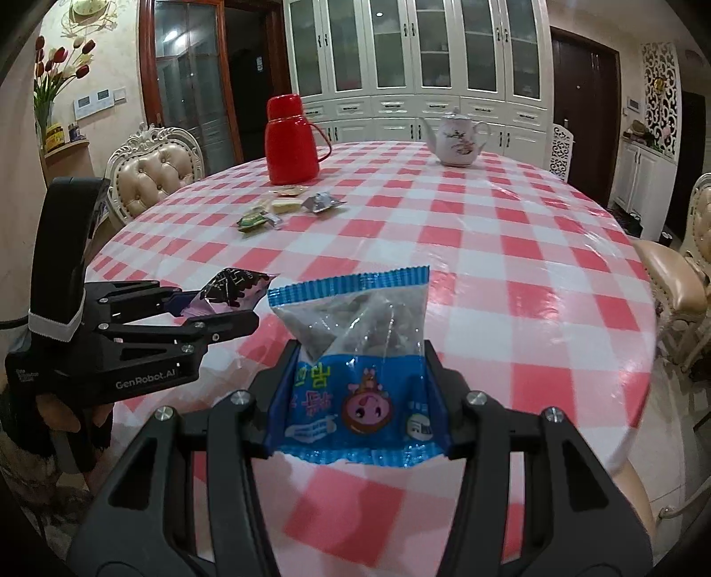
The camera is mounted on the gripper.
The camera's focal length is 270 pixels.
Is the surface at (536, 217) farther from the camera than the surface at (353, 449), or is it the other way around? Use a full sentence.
Between the surface at (536, 217) and the surface at (353, 449), the more distant from the lens is the surface at (536, 217).
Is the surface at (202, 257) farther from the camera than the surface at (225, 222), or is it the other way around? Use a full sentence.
Between the surface at (202, 257) and the surface at (225, 222), the more distant from the lens is the surface at (225, 222).
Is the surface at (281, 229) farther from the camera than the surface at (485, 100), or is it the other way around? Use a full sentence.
Between the surface at (281, 229) and the surface at (485, 100), the more distant from the lens is the surface at (485, 100).
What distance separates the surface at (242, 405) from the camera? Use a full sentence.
The distance from the camera to the surface at (242, 405) is 2.8 inches.
